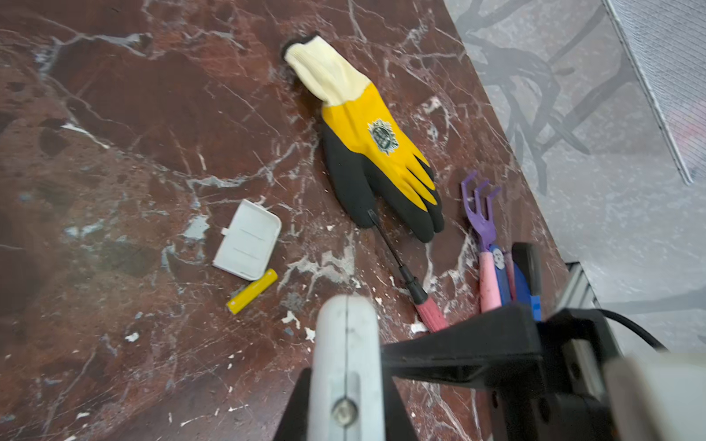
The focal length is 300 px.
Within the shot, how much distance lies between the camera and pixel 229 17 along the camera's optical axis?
289 millimetres

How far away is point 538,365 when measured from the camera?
122mm

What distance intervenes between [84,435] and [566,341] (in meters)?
0.25

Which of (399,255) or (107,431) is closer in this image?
(107,431)

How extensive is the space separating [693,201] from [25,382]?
31.14 inches

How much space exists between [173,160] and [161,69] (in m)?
0.07

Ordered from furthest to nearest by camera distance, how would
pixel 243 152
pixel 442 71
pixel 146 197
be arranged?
pixel 442 71
pixel 243 152
pixel 146 197

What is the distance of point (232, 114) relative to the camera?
0.27 m

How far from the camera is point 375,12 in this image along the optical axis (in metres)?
0.43

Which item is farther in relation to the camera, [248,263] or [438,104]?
[438,104]

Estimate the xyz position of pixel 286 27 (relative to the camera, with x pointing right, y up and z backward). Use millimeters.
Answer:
(-75, 201, -328)

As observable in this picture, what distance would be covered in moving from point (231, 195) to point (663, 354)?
10.02 inches

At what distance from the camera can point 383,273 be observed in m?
0.32

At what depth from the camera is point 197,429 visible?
0.20m

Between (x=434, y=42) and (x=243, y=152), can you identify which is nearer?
(x=243, y=152)

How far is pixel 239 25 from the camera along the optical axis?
294 millimetres

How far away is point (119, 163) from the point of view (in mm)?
209

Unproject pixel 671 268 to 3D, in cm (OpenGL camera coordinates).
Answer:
(55.3, -7.8, -52.2)

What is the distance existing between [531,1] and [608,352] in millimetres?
621

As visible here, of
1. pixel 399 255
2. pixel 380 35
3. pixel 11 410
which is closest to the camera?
pixel 11 410

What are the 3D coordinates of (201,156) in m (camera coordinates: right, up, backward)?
(-0.125, 0.049, -0.242)

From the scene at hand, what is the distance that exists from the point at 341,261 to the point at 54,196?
0.21 m

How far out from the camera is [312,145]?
30.9cm
